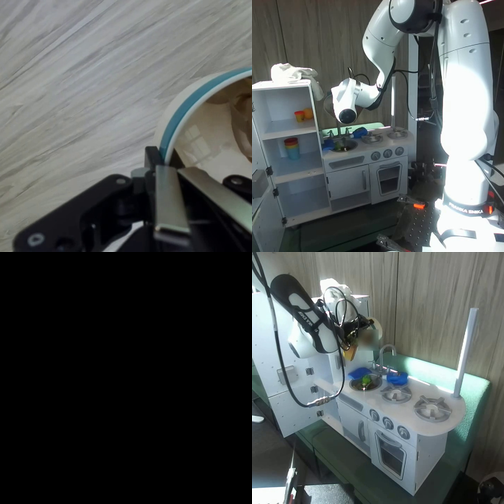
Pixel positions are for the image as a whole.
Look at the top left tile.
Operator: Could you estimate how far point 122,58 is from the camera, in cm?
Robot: 67.7 cm
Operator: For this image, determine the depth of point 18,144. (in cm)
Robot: 79.7 cm
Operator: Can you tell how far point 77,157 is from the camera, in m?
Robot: 0.782 m
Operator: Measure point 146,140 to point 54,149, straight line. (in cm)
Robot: 28.7 cm
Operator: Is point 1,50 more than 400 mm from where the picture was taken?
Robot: Yes
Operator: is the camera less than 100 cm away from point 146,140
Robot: Yes
